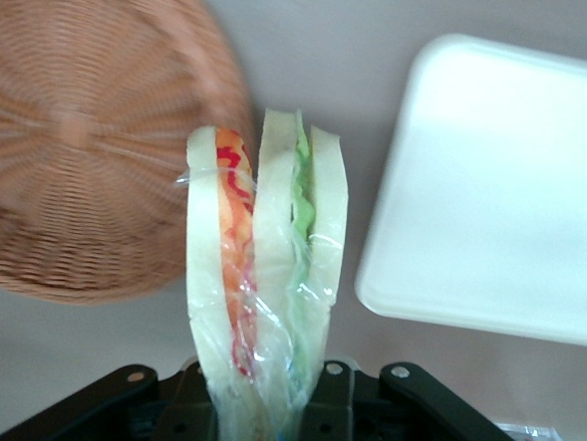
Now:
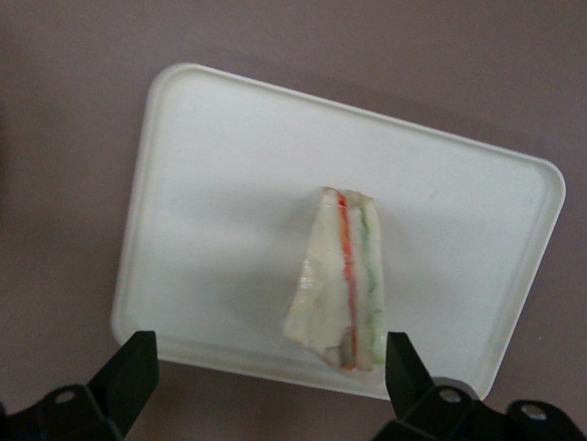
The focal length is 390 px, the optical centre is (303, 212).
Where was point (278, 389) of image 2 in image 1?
[488, 335]
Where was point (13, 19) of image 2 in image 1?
[276, 0]
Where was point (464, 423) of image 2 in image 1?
on the gripper
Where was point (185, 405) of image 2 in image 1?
[404, 351]
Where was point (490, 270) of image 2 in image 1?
out of view
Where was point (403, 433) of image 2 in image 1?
on the gripper
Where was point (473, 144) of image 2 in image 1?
out of view
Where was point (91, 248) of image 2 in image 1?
hidden
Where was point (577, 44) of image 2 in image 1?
out of view
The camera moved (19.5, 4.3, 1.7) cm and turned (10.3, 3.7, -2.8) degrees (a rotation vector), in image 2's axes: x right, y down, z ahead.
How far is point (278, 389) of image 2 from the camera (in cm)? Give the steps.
Match in image 1: (488, 335)
Lens distortion: small
Without the rotation = (488, 335) rotated by (-10.3, -3.7, 2.8) degrees = (463, 422)
Shift in x = 463 − 278 = 185 px
Pixels from centre = 463 − 303 = 160 px
Depth = (focal length × move right − pixels from centre × move ahead) ÷ shift = (390 × 19.5 − 160 × 1.7) ÷ 185 = (7605 − 272) ÷ 185 = 7333 ÷ 185 = 39.6 cm
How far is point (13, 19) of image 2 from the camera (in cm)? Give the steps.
Match in image 1: (276, 0)
Lens distortion: small
Without the rotation = (276, 0) rotated by (-10.3, -3.7, 2.8) degrees = (262, 81)
Shift in x = 262 − 13 = 249 px
Pixels from centre = 262 − 303 = -41 px
Depth = (focal length × move right − pixels from centre × move ahead) ÷ shift = (390 × 19.5 − (-41) × 1.7) ÷ 249 = (7605 − (-69.7)) ÷ 249 = 7674.7 ÷ 249 = 30.8 cm
